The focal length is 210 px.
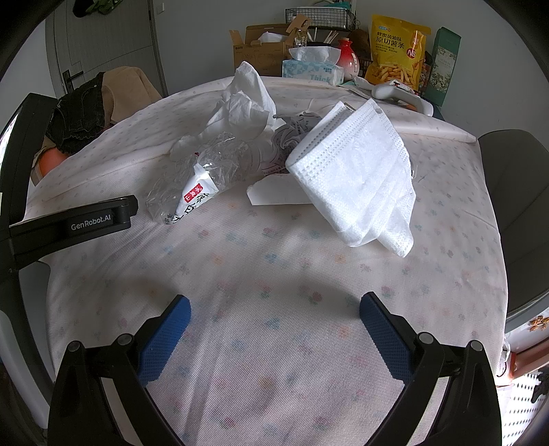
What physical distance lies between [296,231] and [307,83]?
0.413 meters

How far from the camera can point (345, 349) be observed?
0.099 meters

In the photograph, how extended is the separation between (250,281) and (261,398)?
6.9cm

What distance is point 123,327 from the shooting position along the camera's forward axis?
4.03 inches

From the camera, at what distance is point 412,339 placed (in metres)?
0.062

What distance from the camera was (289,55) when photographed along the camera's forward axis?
1.343 ft

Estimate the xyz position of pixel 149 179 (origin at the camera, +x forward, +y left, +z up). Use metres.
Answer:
(0.192, 0.134, 0.059)

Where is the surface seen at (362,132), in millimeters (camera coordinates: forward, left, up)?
(106, -52, 61)

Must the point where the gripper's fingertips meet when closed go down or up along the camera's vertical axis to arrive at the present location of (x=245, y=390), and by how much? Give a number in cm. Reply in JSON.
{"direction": "down", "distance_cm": 4.4}

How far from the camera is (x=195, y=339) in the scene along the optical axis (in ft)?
0.338

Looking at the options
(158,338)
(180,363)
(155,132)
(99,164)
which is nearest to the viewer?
(158,338)

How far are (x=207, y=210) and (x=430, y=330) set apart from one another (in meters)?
0.186

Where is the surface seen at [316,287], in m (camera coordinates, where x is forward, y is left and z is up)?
(0.122, -0.025, -0.031)

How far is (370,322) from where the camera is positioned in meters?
0.094

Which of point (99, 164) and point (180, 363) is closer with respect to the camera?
point (180, 363)

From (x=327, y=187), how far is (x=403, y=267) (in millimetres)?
85

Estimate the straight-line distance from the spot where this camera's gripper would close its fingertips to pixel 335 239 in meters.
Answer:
0.055

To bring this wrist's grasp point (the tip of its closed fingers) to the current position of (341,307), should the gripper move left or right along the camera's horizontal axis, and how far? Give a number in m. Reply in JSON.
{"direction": "right", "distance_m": 0.038}

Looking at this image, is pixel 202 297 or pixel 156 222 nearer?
pixel 202 297

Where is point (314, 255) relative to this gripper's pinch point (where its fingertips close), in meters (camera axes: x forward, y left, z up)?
(0.006, -0.025, 0.023)

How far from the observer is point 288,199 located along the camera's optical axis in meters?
0.140

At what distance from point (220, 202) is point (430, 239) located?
17.7 centimetres

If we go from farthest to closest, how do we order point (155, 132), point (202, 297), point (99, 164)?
point (155, 132) → point (99, 164) → point (202, 297)

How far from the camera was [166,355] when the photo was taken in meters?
0.076

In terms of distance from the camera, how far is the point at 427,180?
18.9 centimetres

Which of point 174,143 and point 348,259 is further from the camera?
point 174,143

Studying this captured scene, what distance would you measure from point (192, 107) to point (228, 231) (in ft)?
1.092
